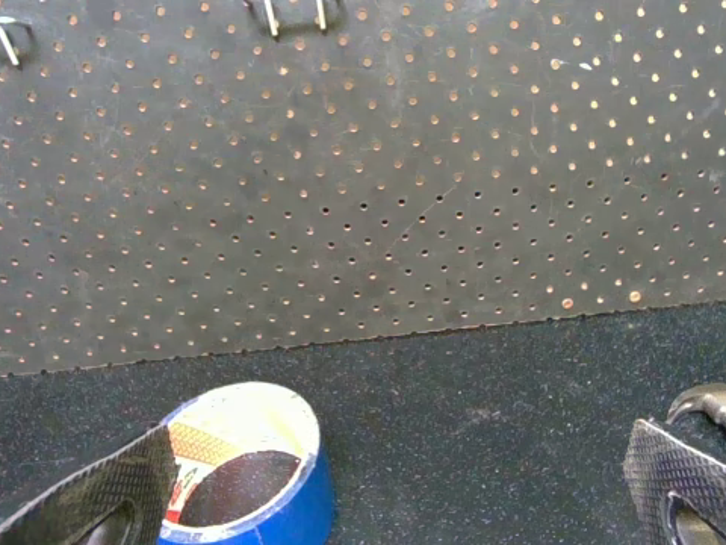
For this image, determine the depth of the spot at pixel [542, 329]. Measure in inches. Answer in JSON.
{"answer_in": 14.1}

For this image, determine the depth of the spot at pixel [170, 68]. Measure in inches. Answer in JSON.
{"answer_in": 12.0}

For this image, determine the depth of the spot at pixel [448, 141]. Measure in inches. Answer in JSON.
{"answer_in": 12.4}

